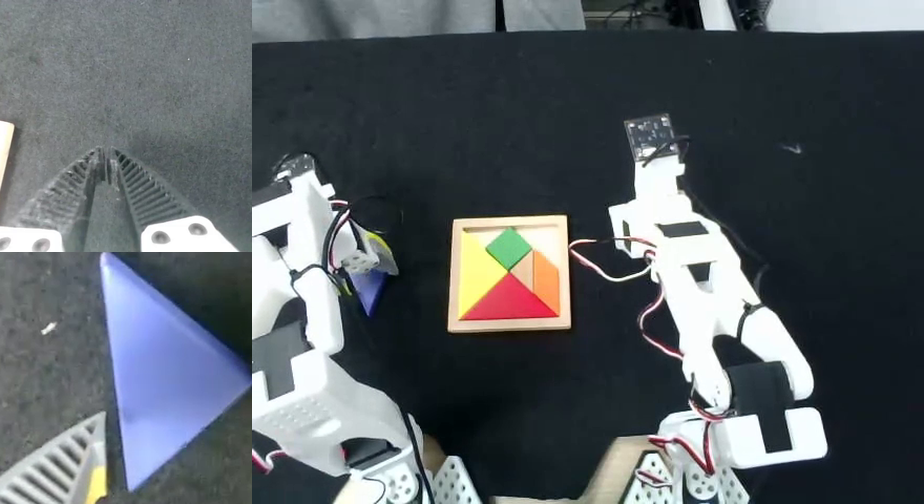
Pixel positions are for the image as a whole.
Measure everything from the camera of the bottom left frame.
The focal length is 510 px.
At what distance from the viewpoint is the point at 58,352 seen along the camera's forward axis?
0.125m

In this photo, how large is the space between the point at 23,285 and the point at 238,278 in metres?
0.049

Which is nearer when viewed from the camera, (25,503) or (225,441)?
(25,503)

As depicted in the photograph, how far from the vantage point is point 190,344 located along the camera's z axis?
121mm

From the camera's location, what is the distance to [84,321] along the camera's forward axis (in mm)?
120

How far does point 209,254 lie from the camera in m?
0.111

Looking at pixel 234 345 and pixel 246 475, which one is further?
pixel 246 475

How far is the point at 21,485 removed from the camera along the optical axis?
0.335ft

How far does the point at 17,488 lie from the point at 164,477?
0.187 feet

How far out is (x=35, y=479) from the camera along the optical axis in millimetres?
104

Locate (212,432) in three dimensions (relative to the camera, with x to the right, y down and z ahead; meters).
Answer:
(0.024, 0.015, 0.139)

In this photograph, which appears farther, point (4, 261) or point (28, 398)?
point (28, 398)

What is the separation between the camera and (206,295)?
0.117 meters

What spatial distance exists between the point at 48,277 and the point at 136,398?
3.7 cm

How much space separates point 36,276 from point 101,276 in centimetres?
1.4

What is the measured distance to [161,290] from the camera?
11.6 centimetres

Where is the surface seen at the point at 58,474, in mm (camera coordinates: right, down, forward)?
(-14, 19, 106)

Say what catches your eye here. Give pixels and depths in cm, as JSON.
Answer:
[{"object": "blue triangle", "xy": [167, 374], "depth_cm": 12.5}]
